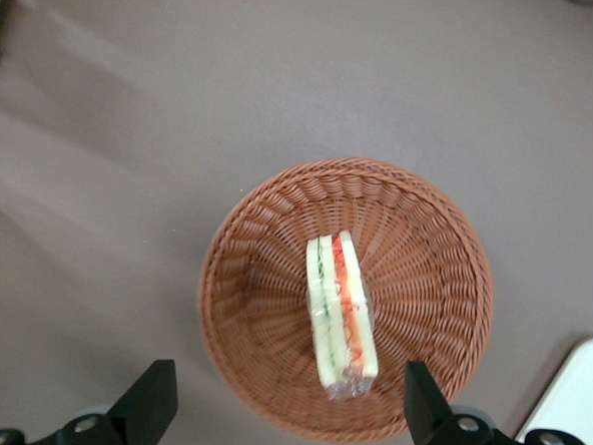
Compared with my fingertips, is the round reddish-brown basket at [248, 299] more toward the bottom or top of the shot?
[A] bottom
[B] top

B

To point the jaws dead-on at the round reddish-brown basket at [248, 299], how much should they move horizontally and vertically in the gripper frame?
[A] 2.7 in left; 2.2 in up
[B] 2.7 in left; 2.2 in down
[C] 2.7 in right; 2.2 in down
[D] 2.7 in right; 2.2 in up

B

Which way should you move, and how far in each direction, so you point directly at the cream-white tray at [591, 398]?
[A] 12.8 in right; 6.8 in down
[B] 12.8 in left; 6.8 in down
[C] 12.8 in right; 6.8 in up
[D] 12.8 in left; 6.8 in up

A

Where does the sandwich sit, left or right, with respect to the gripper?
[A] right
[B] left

A

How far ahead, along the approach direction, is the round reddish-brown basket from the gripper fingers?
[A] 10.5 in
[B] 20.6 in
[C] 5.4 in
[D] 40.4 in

A

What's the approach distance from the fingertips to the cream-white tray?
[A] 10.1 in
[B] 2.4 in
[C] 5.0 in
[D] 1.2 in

A

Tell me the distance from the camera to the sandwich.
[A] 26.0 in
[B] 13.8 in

B

